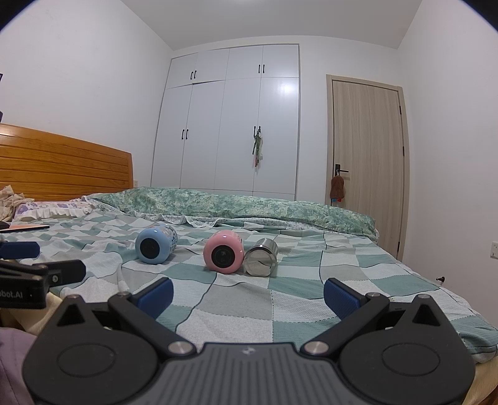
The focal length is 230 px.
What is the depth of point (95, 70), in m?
1.418
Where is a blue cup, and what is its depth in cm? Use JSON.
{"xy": [156, 245], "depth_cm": 45.6}
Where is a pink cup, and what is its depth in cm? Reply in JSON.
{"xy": [223, 252], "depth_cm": 44.0}
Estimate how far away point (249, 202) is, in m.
1.227
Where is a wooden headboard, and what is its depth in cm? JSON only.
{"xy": [62, 168], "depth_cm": 129.2}
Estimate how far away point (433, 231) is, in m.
1.552
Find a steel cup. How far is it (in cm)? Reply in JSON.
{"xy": [261, 262], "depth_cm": 44.2}
